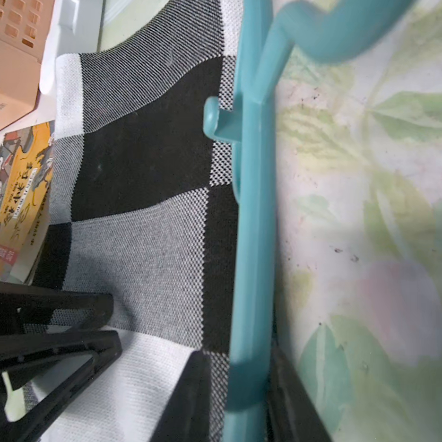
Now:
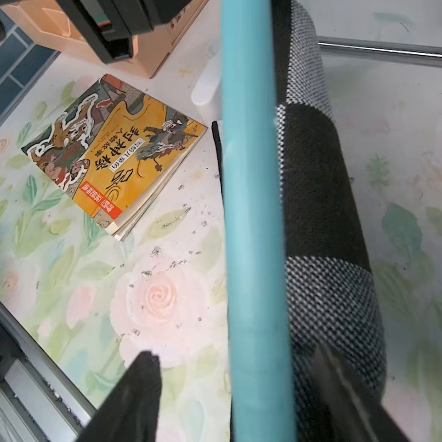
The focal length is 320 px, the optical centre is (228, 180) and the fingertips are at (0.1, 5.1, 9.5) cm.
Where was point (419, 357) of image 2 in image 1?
[381, 202]
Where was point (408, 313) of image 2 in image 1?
[341, 152]
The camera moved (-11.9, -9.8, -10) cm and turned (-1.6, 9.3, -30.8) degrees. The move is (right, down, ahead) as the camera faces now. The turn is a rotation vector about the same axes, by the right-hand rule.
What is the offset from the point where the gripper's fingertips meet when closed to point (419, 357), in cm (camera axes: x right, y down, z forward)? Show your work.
Match in image 1: (381, 202)
Lens distortion: small
With the camera's turn undone = (381, 202) rotated by (1.6, -9.3, 30.8) degrees = (295, 250)
Shift in x = 295 - 419 = -124 px
Pixels from centre = 295 - 228 = 67 px
Depth = (focal length * move right - pixels from centre * move ahead) / shift = (320 * (-11.9) - 67 * (-10)) / (-124) = (-3808 - (-670)) / (-124) = -3138 / (-124) = 25.3 cm
Right of the camera ≈ 15.1 cm
Down from the camera ≈ 13.0 cm
Offset = (right, down, depth) - fingertips = (15.1, 13.0, 25.3) - (0.1, 5.1, 9.5) = (15.0, 7.9, 15.8) cm
Is that point where the fingertips would close? no
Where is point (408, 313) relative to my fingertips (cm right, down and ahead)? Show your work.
Match in image 1: (341, 152)
Lens distortion: small, but non-square pixels can throw off triangulation
Depth ≈ 26.7 cm
Right of the camera ≈ 15.0 cm
Down from the camera ≈ 10.3 cm
Offset = (right, down, depth) - fingertips = (15.0, 10.3, 26.7) - (0.1, 5.1, 9.5) = (14.9, 5.2, 17.2) cm
Is that point where the fingertips would close? no
